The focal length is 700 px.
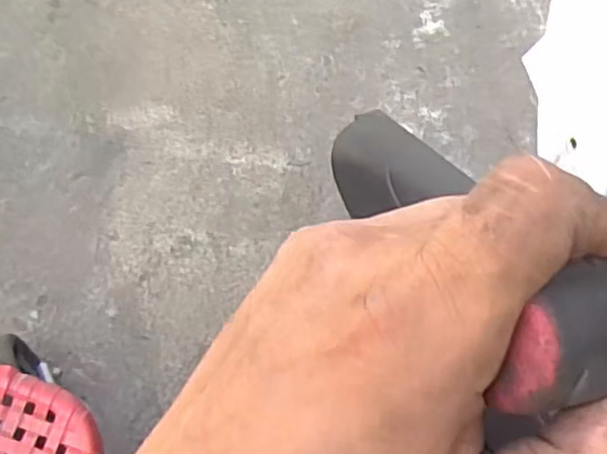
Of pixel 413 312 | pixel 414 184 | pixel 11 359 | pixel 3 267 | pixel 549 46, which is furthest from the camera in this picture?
pixel 3 267

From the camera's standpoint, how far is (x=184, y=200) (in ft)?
3.728

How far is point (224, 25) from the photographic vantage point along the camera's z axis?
1.288m

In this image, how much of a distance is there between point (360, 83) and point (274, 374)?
44.78 inches

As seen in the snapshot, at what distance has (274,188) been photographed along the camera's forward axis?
1.150m

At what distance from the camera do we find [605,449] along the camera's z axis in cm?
13.5

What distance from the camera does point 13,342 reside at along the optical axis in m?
0.933

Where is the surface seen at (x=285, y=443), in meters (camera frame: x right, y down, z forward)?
(-0.003, 0.040, 0.136)

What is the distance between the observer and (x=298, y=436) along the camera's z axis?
0.135m

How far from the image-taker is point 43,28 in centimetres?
129.9

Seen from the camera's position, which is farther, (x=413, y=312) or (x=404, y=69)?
(x=404, y=69)

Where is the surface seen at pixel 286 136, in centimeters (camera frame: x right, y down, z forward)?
(-2.6, -15.4, 118.5)

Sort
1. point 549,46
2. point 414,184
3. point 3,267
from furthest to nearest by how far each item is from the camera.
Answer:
point 3,267 → point 414,184 → point 549,46

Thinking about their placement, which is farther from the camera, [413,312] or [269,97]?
[269,97]

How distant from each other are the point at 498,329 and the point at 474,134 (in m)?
1.106

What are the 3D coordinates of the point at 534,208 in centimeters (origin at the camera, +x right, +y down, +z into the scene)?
(4.4, -0.3, 13.0)

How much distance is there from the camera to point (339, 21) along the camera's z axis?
1293mm

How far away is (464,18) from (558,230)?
4.105 ft

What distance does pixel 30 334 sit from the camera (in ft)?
3.450

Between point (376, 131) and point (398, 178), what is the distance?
2.96 inches

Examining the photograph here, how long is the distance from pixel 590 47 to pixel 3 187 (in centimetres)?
96.9

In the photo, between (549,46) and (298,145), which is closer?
(549,46)

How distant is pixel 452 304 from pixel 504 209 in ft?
0.068
